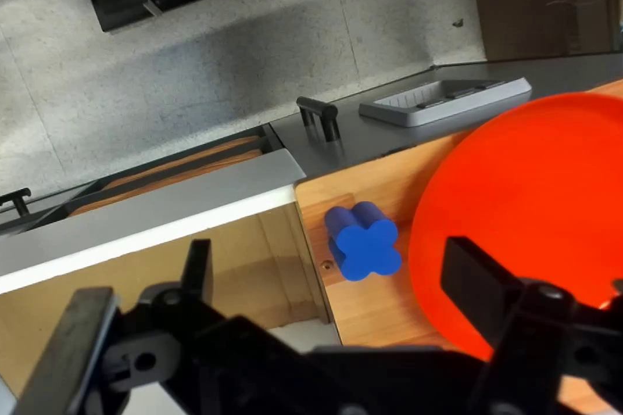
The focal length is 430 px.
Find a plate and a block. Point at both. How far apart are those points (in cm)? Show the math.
Plate: pixel (541, 189), depth ≈ 29.7 cm
Block: pixel (368, 246), depth ≈ 26.2 cm
Gap across the image ≈ 13.5 cm
Depth gap = 29.7 − 26.2 = 3.5 cm
Total distance = √(gap across the image² + depth gap²) = √(13.5² + 3.5²) = 13.9 cm
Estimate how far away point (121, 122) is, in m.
0.878
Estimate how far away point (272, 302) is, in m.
0.425
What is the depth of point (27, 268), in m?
0.338
